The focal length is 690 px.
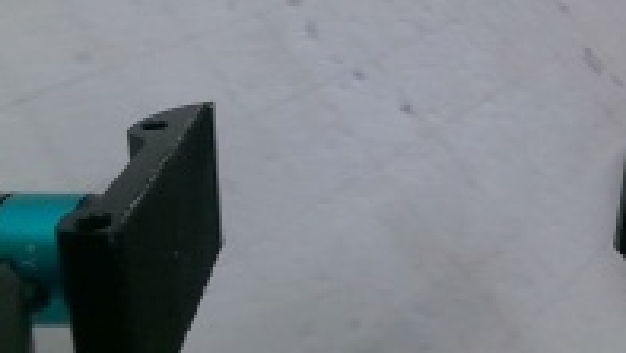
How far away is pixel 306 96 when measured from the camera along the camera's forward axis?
16.2 centimetres

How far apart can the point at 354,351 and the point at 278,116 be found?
54 millimetres

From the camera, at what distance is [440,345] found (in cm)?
14.3

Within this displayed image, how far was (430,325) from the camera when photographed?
144 mm

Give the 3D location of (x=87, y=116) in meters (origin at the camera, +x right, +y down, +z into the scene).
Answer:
(-0.045, -0.012, 0.141)

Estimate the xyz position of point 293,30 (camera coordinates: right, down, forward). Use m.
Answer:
(-0.005, -0.036, 0.170)

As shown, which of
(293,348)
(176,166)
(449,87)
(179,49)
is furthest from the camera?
(449,87)

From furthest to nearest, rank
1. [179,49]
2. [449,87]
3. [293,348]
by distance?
[449,87], [179,49], [293,348]

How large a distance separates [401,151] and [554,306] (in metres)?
0.050

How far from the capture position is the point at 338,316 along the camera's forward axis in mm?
138

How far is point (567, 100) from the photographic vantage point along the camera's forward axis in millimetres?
193

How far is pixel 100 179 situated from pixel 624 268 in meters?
0.126

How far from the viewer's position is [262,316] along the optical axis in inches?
5.25

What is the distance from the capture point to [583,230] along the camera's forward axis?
0.562ft

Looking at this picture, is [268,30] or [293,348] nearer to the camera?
[293,348]

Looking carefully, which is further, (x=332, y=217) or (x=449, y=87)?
(x=449, y=87)

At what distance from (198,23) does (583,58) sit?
11.8 centimetres

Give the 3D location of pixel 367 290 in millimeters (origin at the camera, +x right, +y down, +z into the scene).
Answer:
(11, 23, 143)

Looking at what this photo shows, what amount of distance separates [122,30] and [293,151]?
4.6 centimetres

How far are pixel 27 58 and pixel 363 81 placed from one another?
7.6 centimetres

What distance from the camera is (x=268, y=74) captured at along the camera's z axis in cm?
16.1

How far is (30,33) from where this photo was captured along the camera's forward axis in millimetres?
145

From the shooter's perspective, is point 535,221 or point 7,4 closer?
point 7,4
